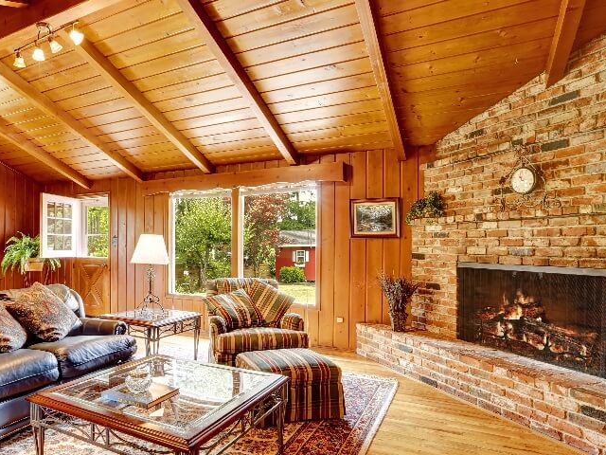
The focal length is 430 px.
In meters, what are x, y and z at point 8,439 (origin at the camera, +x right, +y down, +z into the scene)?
(-1.80, 1.29, 2.47)

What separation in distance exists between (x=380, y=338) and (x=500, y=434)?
1.55m

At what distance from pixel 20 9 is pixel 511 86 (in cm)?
389

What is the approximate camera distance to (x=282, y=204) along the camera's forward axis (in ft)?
17.9

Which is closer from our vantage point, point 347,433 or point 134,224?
point 347,433

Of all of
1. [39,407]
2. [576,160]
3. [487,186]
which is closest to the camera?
[39,407]

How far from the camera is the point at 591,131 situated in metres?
3.16

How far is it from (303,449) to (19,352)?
1.97 m

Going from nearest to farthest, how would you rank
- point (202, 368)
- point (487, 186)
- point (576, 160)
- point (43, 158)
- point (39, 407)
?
point (39, 407)
point (202, 368)
point (576, 160)
point (487, 186)
point (43, 158)

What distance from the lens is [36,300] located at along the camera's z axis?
10.4ft

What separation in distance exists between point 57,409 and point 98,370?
1.21 metres

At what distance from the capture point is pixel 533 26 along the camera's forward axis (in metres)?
3.09

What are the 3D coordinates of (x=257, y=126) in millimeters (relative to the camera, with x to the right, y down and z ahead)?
(-500, -1079, 4567)

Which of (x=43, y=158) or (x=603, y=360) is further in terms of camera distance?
(x=43, y=158)

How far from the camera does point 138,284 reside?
5967 millimetres

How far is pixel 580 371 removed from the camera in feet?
10.4

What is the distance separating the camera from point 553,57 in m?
3.21

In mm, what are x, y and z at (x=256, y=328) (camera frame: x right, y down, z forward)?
(-397, 840, 3558)

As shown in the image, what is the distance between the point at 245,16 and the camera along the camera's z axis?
3.15m

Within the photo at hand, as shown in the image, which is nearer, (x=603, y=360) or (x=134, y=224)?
(x=603, y=360)

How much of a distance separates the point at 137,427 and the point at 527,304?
3101 mm

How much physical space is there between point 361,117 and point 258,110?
3.24 feet

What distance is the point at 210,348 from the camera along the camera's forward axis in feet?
12.1
